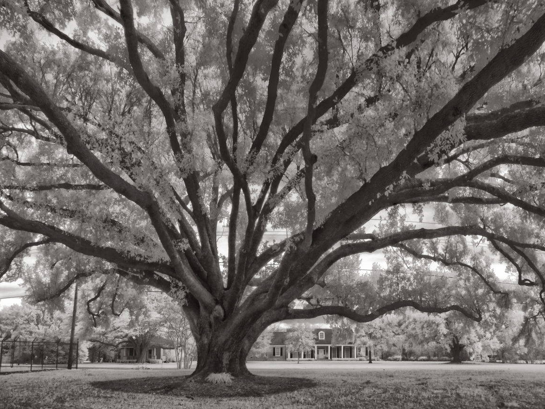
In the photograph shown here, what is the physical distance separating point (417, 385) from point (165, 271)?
765cm

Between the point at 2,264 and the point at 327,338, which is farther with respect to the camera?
the point at 327,338

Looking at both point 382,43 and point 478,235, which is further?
point 478,235

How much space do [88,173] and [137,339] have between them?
117 ft

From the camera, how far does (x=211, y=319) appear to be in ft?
39.2

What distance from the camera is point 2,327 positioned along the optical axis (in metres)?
41.5

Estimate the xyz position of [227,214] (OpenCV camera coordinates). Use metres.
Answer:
(-1.68, 0.36, 15.04)

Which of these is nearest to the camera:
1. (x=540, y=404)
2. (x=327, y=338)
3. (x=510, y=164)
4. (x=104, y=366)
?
(x=540, y=404)

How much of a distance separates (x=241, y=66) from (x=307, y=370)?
1878cm

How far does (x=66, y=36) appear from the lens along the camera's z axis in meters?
9.41

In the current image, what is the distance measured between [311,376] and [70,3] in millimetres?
14400

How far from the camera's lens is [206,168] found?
38.4 feet

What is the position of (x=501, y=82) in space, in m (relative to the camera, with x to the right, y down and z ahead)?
(5.68, -3.03, 10.15)

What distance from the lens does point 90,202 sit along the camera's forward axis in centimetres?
1240

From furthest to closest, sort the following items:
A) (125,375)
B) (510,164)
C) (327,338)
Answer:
(327,338)
(125,375)
(510,164)

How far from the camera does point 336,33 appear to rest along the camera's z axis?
8.81 m

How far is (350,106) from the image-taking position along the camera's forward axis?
7450 mm

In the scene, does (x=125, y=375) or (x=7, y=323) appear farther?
(x=7, y=323)

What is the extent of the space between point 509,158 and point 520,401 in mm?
5209

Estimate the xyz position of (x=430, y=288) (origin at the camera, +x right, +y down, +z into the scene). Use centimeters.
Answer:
(721, 382, 1860)

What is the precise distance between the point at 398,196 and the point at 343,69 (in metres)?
3.21

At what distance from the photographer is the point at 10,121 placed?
39.7ft

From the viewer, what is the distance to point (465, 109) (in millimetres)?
6153
